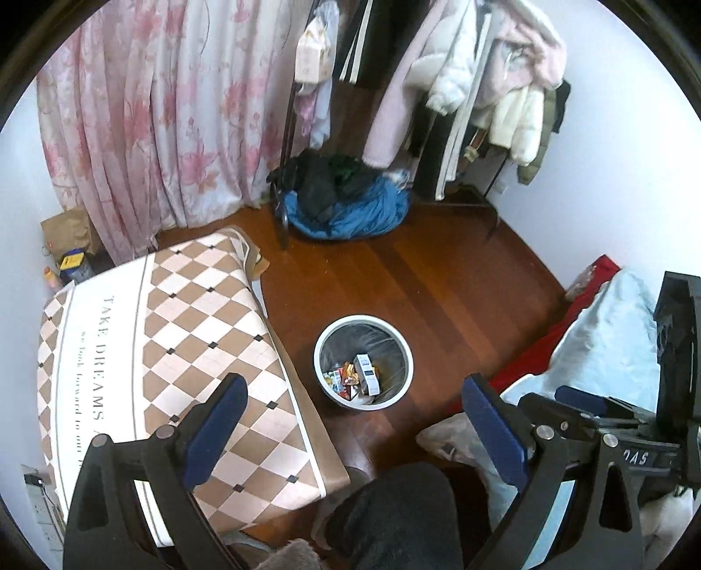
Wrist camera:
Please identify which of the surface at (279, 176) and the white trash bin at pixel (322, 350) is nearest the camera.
The white trash bin at pixel (322, 350).
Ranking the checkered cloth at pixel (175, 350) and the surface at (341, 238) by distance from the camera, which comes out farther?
The surface at (341, 238).
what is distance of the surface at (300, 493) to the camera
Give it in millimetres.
309 mm.
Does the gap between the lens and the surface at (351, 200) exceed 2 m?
No.
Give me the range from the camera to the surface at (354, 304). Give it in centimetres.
106.5 cm.
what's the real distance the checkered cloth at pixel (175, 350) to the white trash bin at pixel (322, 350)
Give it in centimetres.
36.0 cm.
